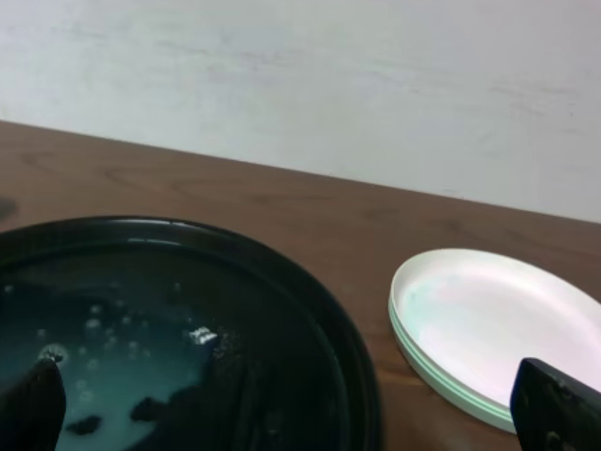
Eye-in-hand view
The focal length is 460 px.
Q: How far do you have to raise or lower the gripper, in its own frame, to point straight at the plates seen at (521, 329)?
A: Go 15.5 centimetres down.
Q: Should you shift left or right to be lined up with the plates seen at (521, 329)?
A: The plates seen at (521, 329)? right.
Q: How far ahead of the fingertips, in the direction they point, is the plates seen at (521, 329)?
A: 23.3 centimetres from the fingertips.
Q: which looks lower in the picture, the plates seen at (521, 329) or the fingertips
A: The fingertips are lower in the picture.
